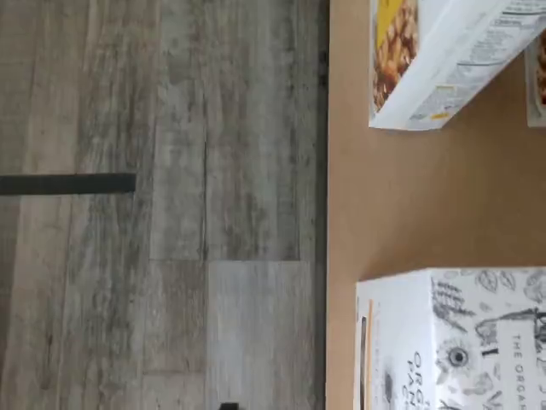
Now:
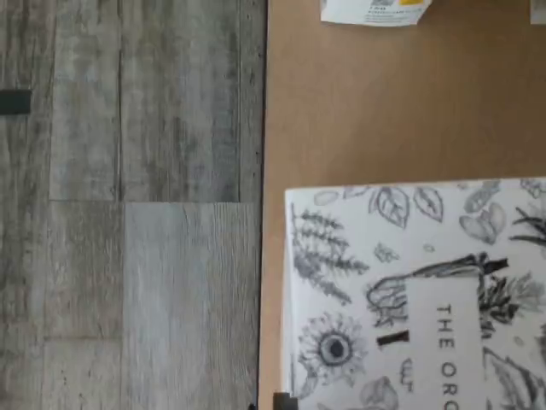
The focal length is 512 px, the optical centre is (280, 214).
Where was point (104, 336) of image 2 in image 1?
[191, 370]
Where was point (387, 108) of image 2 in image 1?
[420, 190]
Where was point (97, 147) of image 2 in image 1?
[187, 217]
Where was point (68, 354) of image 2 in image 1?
[162, 385]
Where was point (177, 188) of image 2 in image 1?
[250, 249]
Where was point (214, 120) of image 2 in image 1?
[278, 196]
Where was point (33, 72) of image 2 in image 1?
[138, 159]
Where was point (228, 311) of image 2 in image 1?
[290, 350]
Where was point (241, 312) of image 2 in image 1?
[301, 350]
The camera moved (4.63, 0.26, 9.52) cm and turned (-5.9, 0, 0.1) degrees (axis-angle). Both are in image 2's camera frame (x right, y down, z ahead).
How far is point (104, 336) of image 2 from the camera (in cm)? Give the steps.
In image 1: (191, 370)
Lens distortion: small
Corrected for the turn = (191, 370) rotated by (5.9, 0, -0.1) degrees = (193, 314)
Shift in x = 193 - 104 = 89 px
Pixels from centre = 193 - 280 = -87 px
Depth = (focal length × move right - pixels from centre × move ahead) / shift = (512 × 4.63 - (-87) × 9.52) / 89 = (2370.56 - (-828.24)) / 89 = 3198.8 / 89 = 35.9 cm
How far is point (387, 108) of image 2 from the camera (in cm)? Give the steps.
In image 1: (420, 190)
Lens distortion: small
Corrected for the turn = (420, 190) rotated by (5.9, 0, -0.1) degrees = (421, 136)
Shift in x = 421 - 387 = 34 px
Pixels from centre = 421 - 280 = 141 px
Depth = (focal length × move right - pixels from centre × move ahead) / shift = (512 × 4.63 - 141 × 9.52) / 34 = (2370.56 - 1342.32) / 34 = 1028.24 / 34 = 30.2 cm
